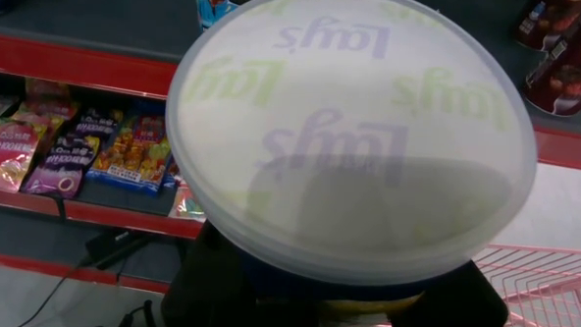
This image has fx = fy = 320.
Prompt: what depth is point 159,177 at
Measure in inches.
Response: 27.6 inches

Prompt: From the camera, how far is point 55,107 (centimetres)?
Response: 79.2 centimetres

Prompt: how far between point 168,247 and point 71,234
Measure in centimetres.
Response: 30.5 centimetres

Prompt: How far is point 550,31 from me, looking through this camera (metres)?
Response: 0.428 metres

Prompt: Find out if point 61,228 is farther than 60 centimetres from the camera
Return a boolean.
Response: true

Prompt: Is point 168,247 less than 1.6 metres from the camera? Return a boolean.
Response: true

